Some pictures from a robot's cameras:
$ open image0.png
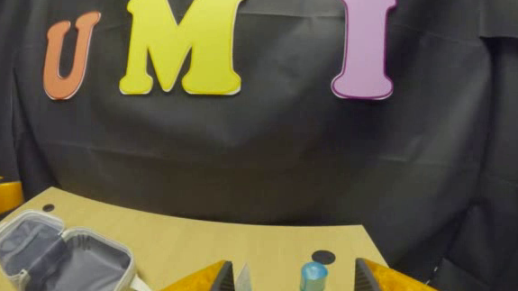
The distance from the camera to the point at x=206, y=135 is 72.2 cm.
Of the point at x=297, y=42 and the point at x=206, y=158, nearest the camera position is the point at x=297, y=42.
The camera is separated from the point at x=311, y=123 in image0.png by 68.8 cm.
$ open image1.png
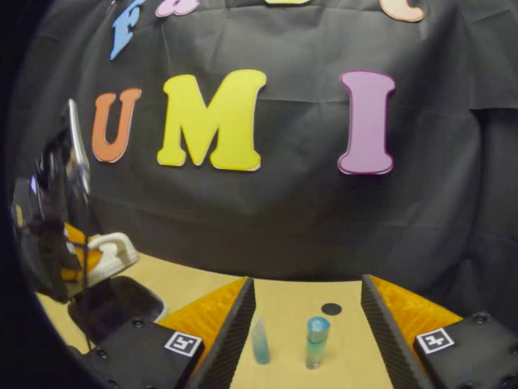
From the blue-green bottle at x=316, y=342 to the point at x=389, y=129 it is 64.9 cm.
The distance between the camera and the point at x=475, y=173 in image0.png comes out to 74.1 cm.
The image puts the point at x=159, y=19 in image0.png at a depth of 68.1 cm.
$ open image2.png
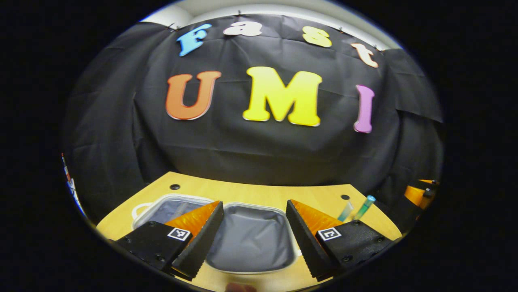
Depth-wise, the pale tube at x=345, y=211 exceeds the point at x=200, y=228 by 23.5 cm.
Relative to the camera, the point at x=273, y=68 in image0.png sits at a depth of 66.6 cm.
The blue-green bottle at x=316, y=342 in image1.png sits 34.5 cm from the camera.
